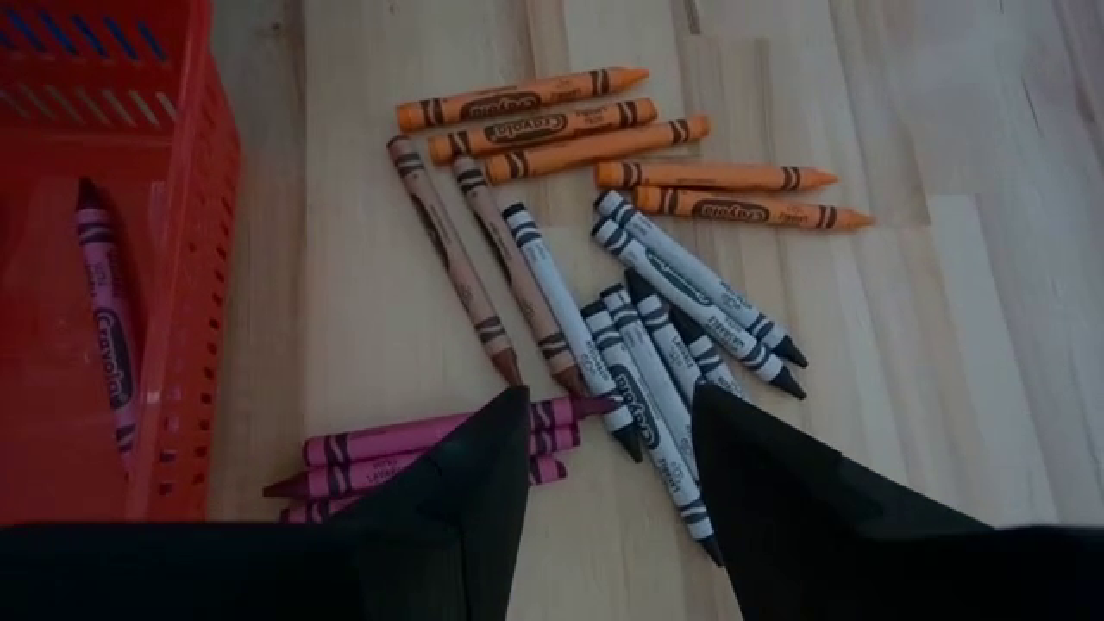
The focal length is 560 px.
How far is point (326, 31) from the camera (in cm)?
19.3
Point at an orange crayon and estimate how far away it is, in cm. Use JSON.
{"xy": [492, 102], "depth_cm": 19.0}
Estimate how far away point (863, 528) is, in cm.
5.7
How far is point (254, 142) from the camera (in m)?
0.181
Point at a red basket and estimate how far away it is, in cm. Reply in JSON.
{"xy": [116, 118], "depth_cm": 16.5}
